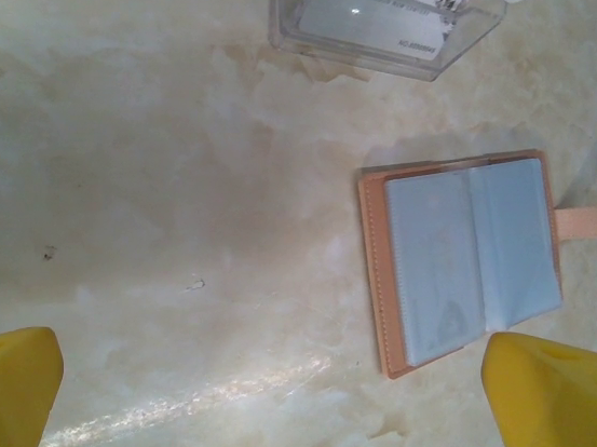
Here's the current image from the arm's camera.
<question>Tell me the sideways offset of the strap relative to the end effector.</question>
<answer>right 21.0 centimeters</answer>
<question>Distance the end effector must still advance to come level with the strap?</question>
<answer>18.5 centimeters</answer>
